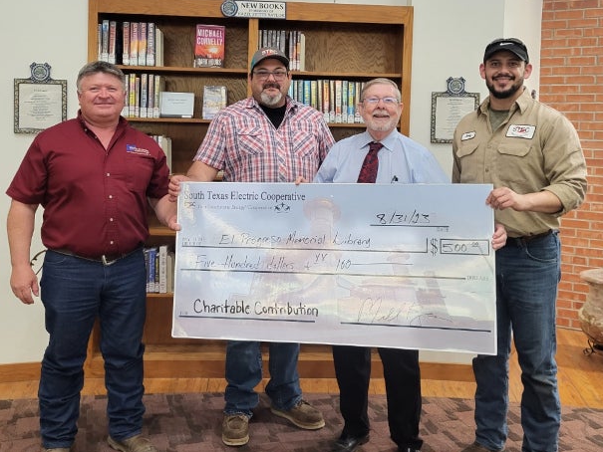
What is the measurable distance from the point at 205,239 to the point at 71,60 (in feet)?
5.60

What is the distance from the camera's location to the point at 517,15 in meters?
3.96

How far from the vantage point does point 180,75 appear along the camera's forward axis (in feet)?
12.0

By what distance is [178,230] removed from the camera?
2.23 m

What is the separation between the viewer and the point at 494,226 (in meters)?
2.10

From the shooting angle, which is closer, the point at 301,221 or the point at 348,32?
the point at 301,221

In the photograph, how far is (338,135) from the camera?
148 inches

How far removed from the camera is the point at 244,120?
2.58 m

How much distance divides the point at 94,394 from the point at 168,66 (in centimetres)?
205

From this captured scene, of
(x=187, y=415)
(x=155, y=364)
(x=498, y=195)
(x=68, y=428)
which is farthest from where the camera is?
(x=155, y=364)

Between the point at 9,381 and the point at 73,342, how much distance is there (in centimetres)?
139

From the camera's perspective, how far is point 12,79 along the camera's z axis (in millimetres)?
3181

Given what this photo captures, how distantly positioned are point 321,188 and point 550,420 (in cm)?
127

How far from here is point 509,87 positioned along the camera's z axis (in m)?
2.17

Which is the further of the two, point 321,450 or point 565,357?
point 565,357

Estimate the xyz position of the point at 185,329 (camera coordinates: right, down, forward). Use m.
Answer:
(-0.45, 0.40, 2.21)

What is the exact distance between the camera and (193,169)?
2.60 metres

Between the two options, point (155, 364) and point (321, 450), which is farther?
point (155, 364)

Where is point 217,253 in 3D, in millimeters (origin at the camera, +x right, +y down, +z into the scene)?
(-323, 106, 2203)

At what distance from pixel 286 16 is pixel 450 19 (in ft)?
3.17

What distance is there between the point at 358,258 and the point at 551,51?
352cm

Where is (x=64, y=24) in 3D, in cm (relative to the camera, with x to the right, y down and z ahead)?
(-134, -114, 323)

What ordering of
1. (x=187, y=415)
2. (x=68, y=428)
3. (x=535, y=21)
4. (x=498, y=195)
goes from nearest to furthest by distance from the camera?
(x=498, y=195)
(x=68, y=428)
(x=187, y=415)
(x=535, y=21)
